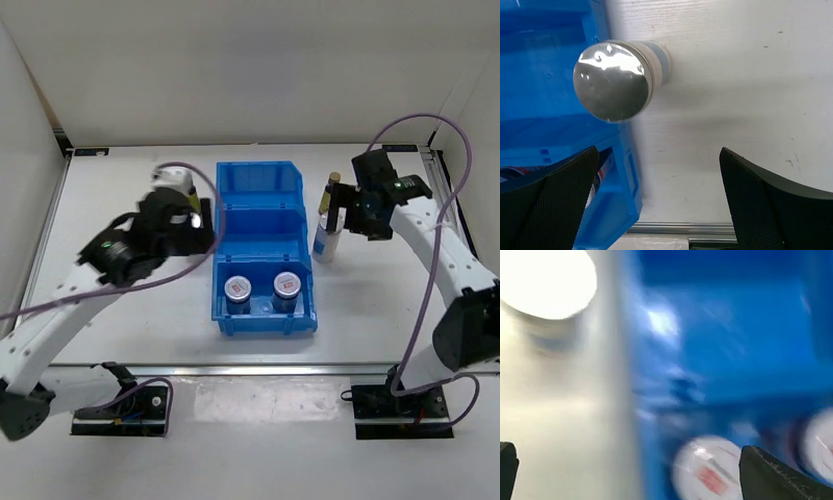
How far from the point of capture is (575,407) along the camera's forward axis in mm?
390

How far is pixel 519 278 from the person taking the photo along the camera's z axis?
0.248 meters

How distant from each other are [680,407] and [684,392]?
12 mm

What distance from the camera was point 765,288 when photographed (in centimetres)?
44.8

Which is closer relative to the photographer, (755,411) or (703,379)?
(703,379)

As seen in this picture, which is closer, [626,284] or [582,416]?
[626,284]

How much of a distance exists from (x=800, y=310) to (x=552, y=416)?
28.7cm

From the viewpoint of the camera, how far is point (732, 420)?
0.396 metres

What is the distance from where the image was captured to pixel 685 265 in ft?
1.413

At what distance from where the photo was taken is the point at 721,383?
30.9 cm

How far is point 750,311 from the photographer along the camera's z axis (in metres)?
0.441

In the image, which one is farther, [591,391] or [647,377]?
[591,391]

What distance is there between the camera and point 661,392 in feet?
0.976

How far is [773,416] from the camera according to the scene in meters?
0.390

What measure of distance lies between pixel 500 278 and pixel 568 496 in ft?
0.726

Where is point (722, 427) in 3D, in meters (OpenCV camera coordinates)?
(0.053, 0.051, 0.391)

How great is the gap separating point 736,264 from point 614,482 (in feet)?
0.860

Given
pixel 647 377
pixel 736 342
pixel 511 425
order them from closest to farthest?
pixel 647 377, pixel 511 425, pixel 736 342

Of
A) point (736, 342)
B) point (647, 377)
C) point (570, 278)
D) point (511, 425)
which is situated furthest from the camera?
point (736, 342)

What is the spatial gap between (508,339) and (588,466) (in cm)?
14.4

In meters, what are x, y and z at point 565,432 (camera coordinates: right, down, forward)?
(-0.099, 0.056, 0.385)

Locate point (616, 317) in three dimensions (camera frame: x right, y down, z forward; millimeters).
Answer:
(-51, -57, 410)

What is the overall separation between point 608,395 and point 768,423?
159mm
